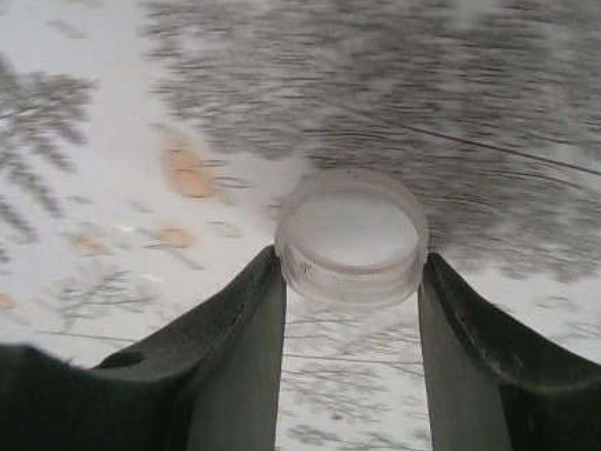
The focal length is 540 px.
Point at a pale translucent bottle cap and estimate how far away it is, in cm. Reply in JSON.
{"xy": [352, 239], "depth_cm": 13.9}
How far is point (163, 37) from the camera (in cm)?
12.0
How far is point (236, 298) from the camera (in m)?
0.104
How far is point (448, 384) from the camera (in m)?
0.093
